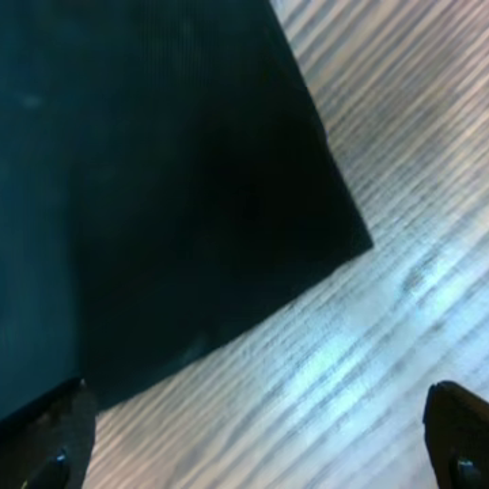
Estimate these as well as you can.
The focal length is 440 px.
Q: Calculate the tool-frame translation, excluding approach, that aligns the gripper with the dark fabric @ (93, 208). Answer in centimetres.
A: 5 cm left / 3 cm up.
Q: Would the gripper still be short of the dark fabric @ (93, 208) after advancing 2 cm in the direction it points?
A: Yes.
